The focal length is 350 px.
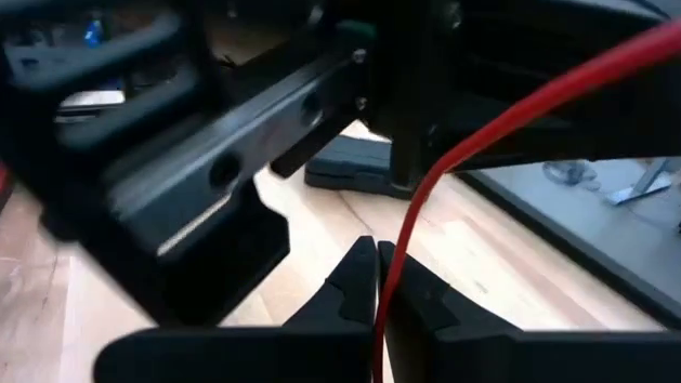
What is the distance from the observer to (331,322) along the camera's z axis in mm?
59

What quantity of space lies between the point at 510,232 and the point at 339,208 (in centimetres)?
20.2

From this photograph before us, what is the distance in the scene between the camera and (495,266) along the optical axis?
13.90 inches

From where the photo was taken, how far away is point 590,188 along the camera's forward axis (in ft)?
7.044

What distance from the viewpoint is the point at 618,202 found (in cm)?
203.0

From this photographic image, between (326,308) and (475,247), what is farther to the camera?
(475,247)

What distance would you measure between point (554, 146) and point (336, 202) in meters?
0.342

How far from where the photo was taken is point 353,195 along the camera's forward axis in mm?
429

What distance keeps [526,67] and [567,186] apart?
247.3cm

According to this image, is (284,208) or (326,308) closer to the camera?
(326,308)

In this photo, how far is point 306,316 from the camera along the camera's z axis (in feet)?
0.200

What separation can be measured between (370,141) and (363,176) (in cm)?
7.3

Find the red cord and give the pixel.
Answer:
(472, 139)

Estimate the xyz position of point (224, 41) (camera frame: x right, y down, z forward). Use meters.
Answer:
(-0.033, -0.043, 0.099)

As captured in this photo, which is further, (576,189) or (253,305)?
(576,189)

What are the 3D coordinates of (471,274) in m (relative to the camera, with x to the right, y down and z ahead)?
(0.128, 0.081, 0.340)

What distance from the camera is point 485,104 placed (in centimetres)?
8.5

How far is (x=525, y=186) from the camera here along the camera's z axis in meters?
2.077
